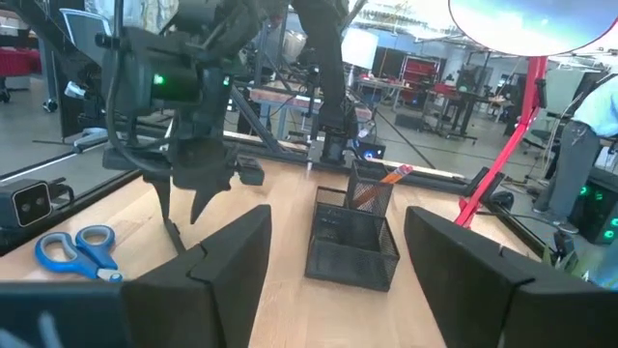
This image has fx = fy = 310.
**Question:** Tool tip moves 15 cm along its heading. Still short of the organizer @ (352, 255) afterwards?
Options: No | Yes
**Answer:** Yes

**Question:** Up-down offset from the TCP line to the organizer @ (352, 255), per the wrist camera?
Options: 17 cm down | 17 cm up
**Answer:** 17 cm down

**Question:** you need to point at the blue-handled scissors @ (91, 262) - up or down in your camera picture?
Options: down | up
**Answer:** down

